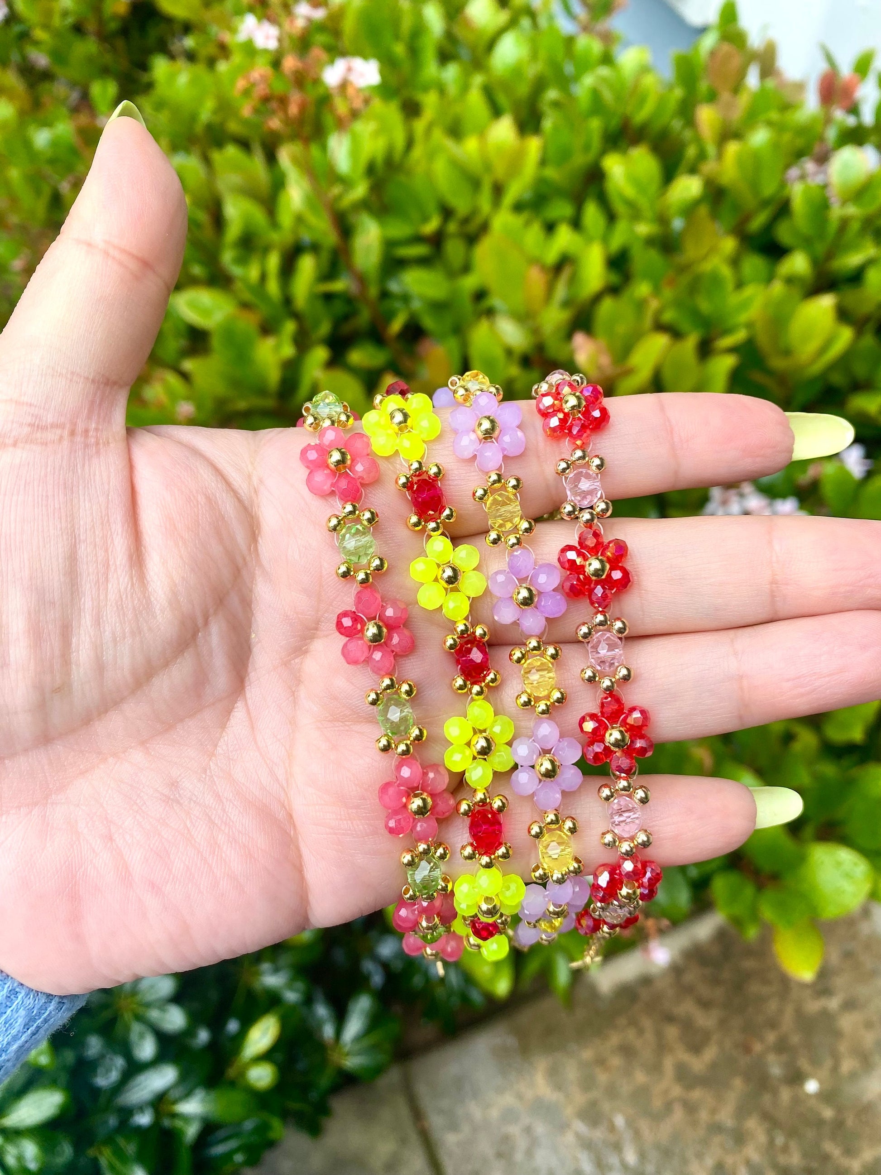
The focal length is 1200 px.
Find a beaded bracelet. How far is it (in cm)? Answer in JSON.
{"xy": [603, 666], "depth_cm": 19.6}
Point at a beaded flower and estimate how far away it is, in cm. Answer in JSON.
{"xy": [375, 632], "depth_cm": 18.8}
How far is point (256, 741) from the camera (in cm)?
19.0
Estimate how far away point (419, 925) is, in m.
0.190
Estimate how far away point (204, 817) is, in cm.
18.4
